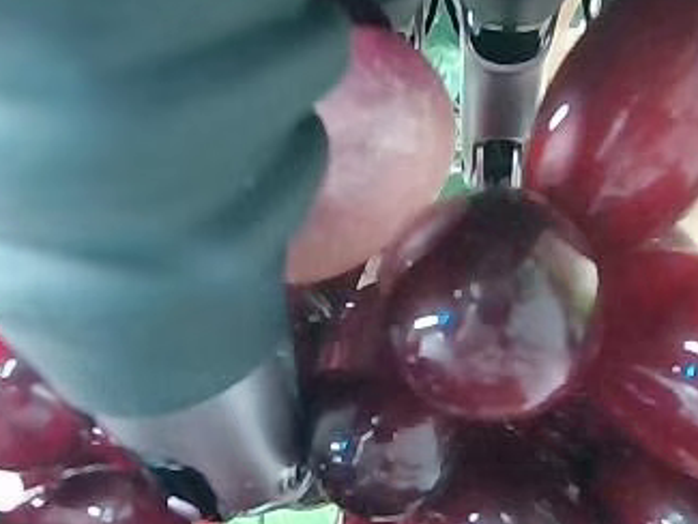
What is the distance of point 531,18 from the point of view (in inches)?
3.94

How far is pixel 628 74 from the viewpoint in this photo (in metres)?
0.08

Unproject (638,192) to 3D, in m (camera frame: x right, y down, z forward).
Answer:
(0.034, -0.008, 0.080)

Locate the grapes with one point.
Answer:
[688,368]

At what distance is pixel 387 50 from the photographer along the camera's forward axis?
0.265 ft

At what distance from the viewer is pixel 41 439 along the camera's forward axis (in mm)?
84

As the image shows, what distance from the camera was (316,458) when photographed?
0.08m

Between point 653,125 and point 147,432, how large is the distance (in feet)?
0.21

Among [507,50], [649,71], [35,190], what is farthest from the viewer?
[507,50]

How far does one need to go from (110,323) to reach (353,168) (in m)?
0.03

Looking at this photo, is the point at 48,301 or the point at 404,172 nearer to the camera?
the point at 48,301

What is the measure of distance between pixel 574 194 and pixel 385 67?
0.03 meters

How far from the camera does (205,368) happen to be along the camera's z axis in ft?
0.21

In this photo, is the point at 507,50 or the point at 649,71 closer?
the point at 649,71

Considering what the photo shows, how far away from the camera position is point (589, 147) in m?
0.08

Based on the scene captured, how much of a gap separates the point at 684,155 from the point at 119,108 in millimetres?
61

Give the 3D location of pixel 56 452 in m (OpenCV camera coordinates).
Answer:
(-0.036, 0.024, 0.085)

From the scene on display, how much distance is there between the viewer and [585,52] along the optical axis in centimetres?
8.3
